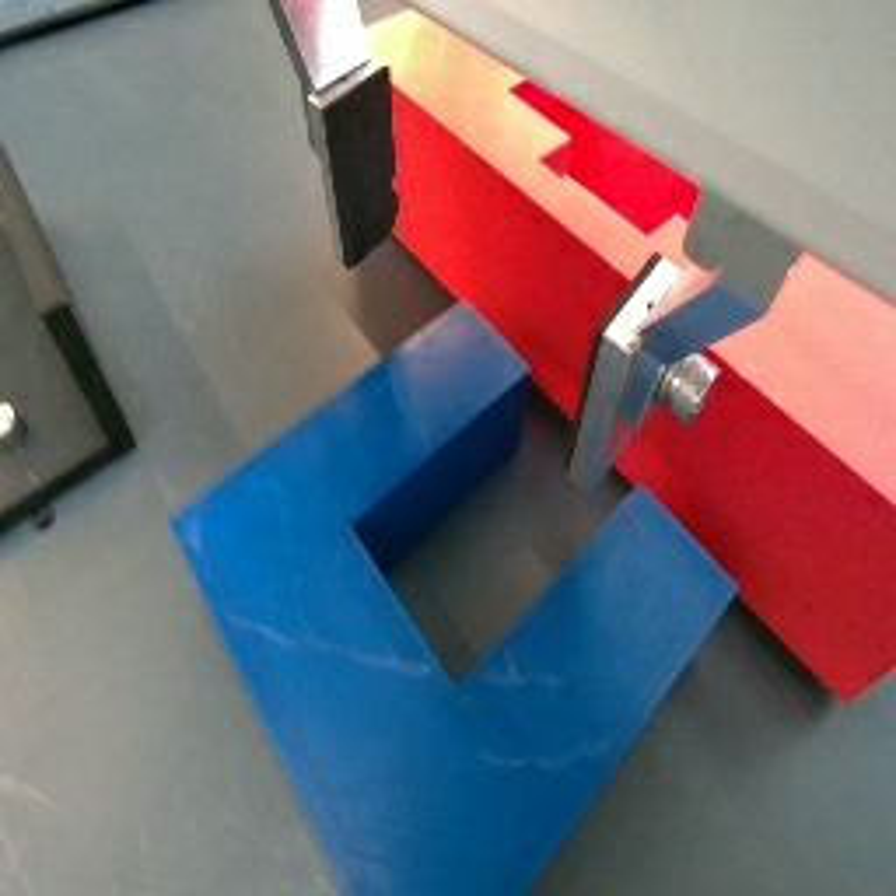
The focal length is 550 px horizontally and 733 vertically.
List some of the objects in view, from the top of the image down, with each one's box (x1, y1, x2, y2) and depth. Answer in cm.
1. red block: [374, 14, 896, 700], 16.4 cm
2. black metal plate: [0, 147, 133, 532], 19.0 cm
3. blue U-shaped block: [175, 304, 735, 896], 10.9 cm

